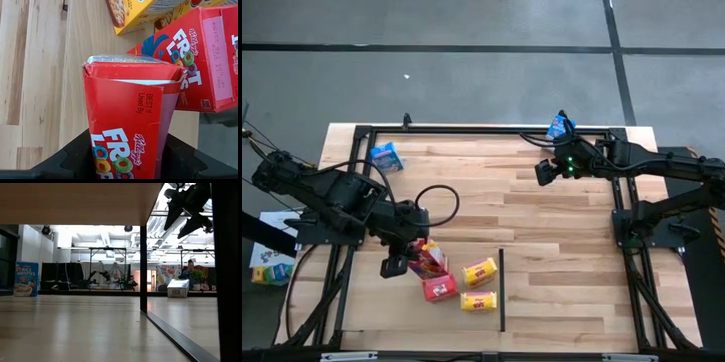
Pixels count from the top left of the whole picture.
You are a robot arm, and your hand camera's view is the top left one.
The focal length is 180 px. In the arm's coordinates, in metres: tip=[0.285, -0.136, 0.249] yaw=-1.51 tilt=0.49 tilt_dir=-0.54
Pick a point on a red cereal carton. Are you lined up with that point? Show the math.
Red cereal carton: pixel (124, 129)
Where the gripper would land: (76, 119)
Gap right in the picture ≈ -0.017 m (as if seen from straight overhead; perspective puts the point's pixel right of the landing spot)
Gap up in the picture ≈ 0.007 m (as if seen from straight overhead; perspective puts the point's pixel below the landing spot)
Picture right, in the arm's axes = (cos(yaw), sin(yaw)) = (cos(-1.51), sin(-1.51)) = (0.061, -0.998)
Picture up, in the arm's axes = (-sin(yaw), cos(yaw)) = (0.998, 0.061)
Move = gap right × picture right + gap up × picture up = -0.017 × (0.061, -0.998) + 0.007 × (0.998, 0.061) = (0.006, 0.017) m
Goal = tip + move = (0.285, -0.136) + (0.006, 0.017) = (0.291, -0.119) m
Distance to move = √(0.006² + 0.017²) = 0.018 m
Lined up (within 0.02 m)? 0.018 < 0.02, so yes
